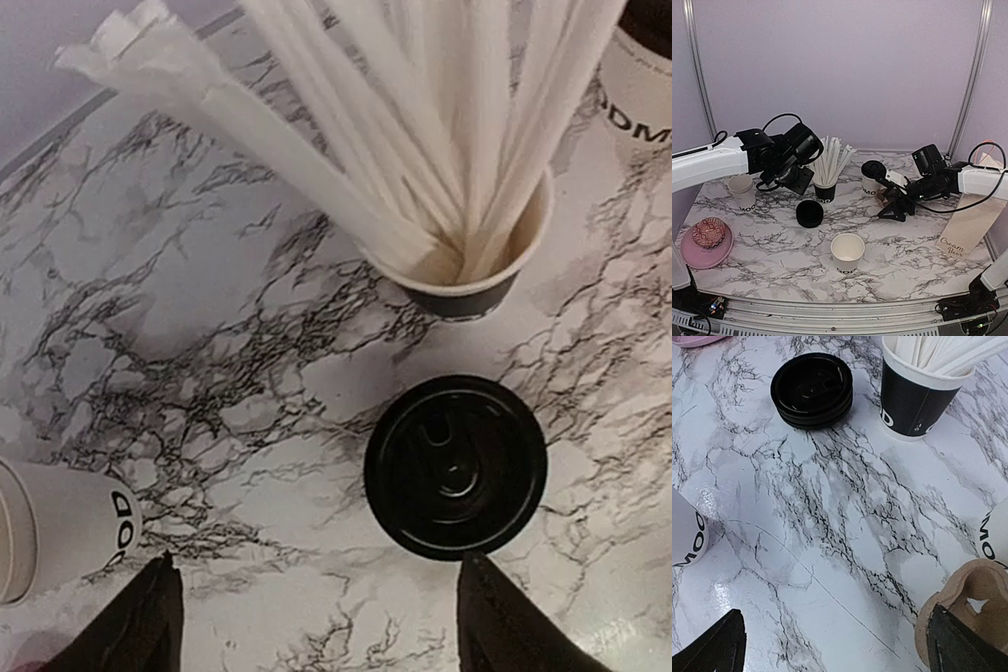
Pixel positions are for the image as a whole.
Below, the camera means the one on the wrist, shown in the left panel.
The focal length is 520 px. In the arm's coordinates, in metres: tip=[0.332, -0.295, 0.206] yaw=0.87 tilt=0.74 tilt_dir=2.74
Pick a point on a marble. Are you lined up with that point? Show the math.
Marble: at (320, 634)
Where the gripper would land if lowered straight down: (404, 508)
Gap right in the picture ≈ -0.057 m
Gap up in the picture ≈ -0.085 m
Picture right, in the arm's axes = (cos(yaw), sin(yaw)) = (cos(0.87), sin(0.87)) = (0.645, 0.764)
Picture up, in the arm's axes = (-sin(yaw), cos(yaw)) = (-0.764, 0.645)
Move = gap right * picture right + gap up * picture up = -0.057 * (0.645, 0.764) + (-0.085) * (-0.764, 0.645) = (0.028, -0.098) m
New position = tip + move = (0.332, -0.295) + (0.028, -0.098) = (0.360, -0.393) m
Distance to move = sqrt(0.028^2 + (-0.098)^2) = 0.102 m
Lined up (within 0.02 m)? 0.102 >= 0.02, so no
